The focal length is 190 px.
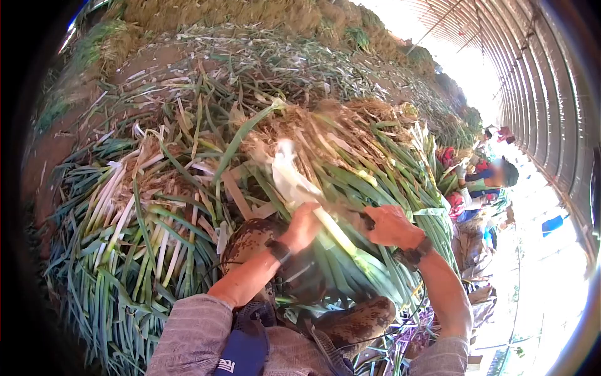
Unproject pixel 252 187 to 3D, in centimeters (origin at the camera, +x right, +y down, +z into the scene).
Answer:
(-31.0, -2.0, 94.5)

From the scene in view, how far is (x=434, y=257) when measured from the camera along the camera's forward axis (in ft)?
0.983

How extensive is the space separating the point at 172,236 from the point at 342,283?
2.158 feet

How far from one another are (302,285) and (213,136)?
34.80 inches

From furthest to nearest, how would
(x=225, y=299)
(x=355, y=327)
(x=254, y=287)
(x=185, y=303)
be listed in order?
1. (x=355, y=327)
2. (x=254, y=287)
3. (x=225, y=299)
4. (x=185, y=303)

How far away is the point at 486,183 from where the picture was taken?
1115 millimetres

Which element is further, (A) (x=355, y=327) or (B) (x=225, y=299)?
(A) (x=355, y=327)

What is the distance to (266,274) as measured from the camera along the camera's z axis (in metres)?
0.392

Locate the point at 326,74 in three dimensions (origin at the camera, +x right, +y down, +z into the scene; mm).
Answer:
(126, -1221, 1751)

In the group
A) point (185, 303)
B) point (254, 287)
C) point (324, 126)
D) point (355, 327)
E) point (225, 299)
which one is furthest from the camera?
point (324, 126)

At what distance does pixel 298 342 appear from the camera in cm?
31.6

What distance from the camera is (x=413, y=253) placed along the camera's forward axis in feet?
1.062

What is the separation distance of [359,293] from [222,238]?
1.847 ft

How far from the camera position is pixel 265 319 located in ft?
1.320

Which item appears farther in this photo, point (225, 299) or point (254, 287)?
point (254, 287)

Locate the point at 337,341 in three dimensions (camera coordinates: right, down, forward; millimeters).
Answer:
(71, 451, 443)

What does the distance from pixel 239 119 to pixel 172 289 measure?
0.729 m

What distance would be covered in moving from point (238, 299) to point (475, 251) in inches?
99.74

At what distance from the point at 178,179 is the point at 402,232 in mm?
845

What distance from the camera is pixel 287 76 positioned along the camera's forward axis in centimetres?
144.6

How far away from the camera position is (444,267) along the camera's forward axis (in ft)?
0.919

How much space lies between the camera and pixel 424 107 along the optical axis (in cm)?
341.4

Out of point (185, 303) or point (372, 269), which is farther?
point (372, 269)
